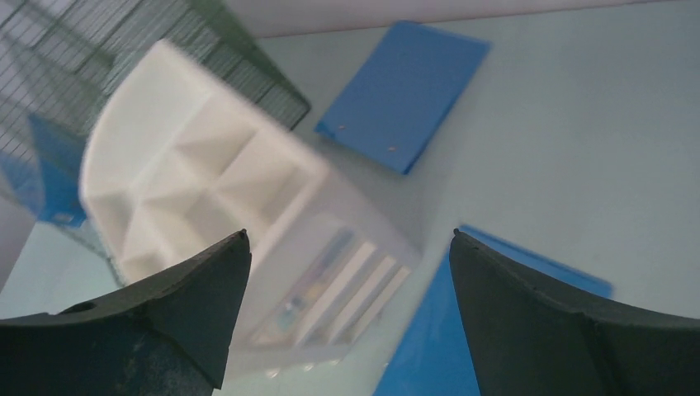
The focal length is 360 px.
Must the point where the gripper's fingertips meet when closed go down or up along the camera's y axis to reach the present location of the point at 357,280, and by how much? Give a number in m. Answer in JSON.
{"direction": "down", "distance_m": 0.056}

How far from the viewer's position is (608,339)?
0.057 meters

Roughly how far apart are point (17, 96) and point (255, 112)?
56.2 centimetres

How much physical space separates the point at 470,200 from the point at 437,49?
9.29 inches

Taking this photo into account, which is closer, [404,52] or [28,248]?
[404,52]

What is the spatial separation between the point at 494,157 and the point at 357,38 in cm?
31.1

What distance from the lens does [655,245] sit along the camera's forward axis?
1.139 ft

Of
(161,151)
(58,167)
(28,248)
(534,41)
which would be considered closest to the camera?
(161,151)

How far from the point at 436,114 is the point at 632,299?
297 mm

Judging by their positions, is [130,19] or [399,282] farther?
[130,19]

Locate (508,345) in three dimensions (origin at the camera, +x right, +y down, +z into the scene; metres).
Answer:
(0.041, 0.039, 0.093)

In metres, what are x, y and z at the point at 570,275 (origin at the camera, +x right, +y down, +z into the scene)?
(0.223, 0.079, 0.362)

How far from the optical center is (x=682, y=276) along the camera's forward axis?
1.088 ft

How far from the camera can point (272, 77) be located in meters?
0.622

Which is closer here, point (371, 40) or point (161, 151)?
point (161, 151)

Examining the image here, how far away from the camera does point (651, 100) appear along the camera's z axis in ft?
1.289

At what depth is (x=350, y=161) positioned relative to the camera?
51.2cm

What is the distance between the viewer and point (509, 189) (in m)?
0.417

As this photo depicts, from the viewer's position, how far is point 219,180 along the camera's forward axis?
0.235 meters

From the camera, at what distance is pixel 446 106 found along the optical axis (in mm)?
477

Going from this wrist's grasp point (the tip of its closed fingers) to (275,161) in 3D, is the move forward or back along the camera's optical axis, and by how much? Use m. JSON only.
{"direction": "forward", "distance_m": 0.092}

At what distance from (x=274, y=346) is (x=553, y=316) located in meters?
0.244

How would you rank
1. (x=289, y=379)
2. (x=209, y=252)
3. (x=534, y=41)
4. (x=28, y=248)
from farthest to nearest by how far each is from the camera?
(x=28, y=248)
(x=534, y=41)
(x=289, y=379)
(x=209, y=252)

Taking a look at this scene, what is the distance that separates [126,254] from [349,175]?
30.0cm

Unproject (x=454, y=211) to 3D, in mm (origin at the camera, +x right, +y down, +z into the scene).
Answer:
(123, 16, 432)

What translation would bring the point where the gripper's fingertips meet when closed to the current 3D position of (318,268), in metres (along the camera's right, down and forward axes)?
(-0.024, 0.034, 0.109)

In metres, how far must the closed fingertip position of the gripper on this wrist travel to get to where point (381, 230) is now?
0.145
